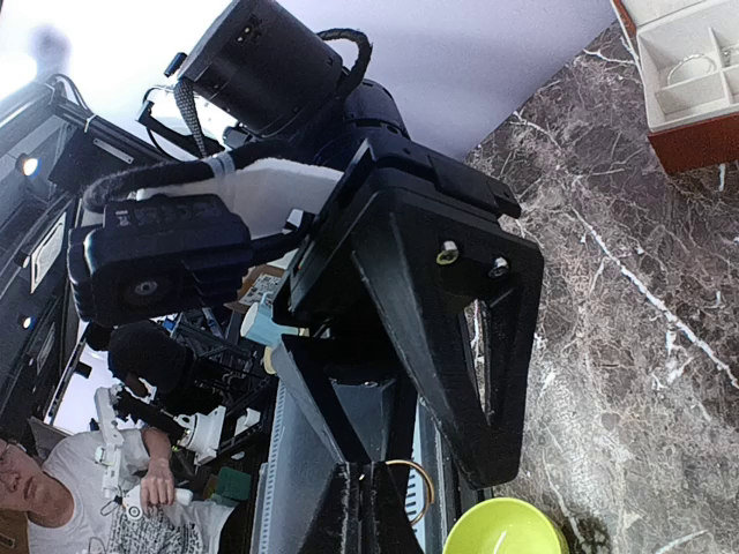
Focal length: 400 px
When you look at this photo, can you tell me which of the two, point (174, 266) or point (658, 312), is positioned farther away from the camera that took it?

point (658, 312)

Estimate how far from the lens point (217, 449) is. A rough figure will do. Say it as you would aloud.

ninety-one centimetres

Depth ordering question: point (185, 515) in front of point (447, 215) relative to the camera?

no

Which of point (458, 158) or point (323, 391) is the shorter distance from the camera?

point (323, 391)

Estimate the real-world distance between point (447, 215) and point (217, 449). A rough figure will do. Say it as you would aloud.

one hundred centimetres

